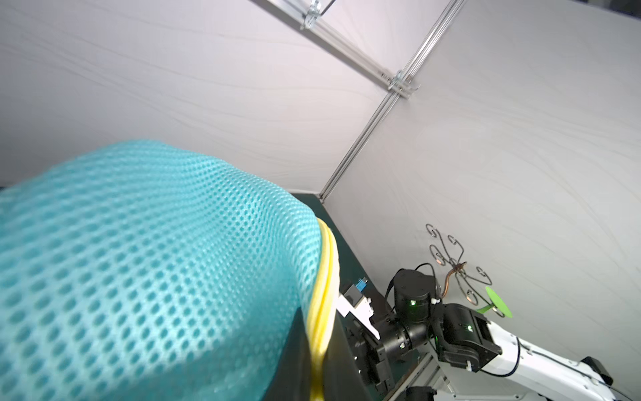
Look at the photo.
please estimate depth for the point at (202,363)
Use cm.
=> 7.5 centimetres
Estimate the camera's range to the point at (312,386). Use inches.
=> 2.6 inches
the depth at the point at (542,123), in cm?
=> 58.6 centimetres
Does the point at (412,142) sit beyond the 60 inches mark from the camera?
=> no
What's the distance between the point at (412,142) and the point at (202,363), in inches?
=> 35.0 inches
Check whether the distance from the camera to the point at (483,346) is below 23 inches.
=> yes
